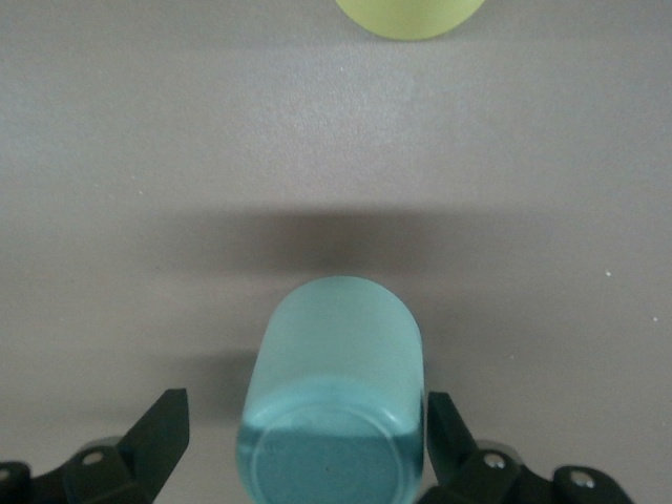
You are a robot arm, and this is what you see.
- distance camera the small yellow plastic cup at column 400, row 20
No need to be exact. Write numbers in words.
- Fifteen centimetres
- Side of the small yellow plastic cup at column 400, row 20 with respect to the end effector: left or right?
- Right
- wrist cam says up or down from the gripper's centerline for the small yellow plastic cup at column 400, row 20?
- Up
